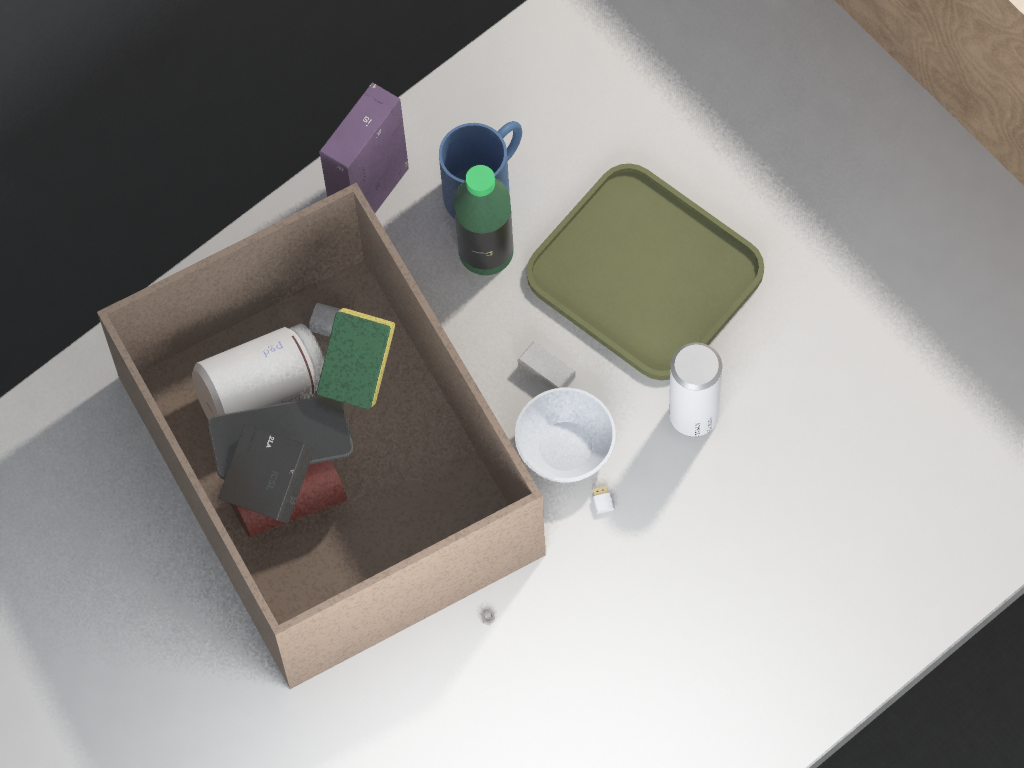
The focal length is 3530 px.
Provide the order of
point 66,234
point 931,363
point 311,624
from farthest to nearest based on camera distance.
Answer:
1. point 66,234
2. point 931,363
3. point 311,624

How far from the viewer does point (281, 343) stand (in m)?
3.693

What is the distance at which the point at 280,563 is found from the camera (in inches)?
144.94

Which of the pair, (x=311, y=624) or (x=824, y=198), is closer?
(x=311, y=624)

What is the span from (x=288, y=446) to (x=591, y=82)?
0.596 meters

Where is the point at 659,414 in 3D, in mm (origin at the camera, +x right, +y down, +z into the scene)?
(156, 32, 3739)

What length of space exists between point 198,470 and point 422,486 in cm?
23.7

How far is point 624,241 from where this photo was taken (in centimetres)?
381.6

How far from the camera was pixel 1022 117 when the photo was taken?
3720 millimetres

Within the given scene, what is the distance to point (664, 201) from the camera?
3.833m

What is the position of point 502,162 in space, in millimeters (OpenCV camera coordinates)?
(-10, -235, 3746)

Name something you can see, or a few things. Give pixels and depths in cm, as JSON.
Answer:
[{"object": "sponge", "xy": [355, 358], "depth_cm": 361.1}, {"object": "bowl", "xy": [565, 434], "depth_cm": 372.8}]

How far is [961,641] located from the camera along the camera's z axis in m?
3.641

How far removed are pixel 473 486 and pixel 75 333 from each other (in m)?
0.802

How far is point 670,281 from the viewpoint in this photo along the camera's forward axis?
3.796 m

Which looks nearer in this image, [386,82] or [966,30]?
[966,30]

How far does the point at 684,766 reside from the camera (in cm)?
358.6

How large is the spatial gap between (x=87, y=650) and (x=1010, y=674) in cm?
132.9
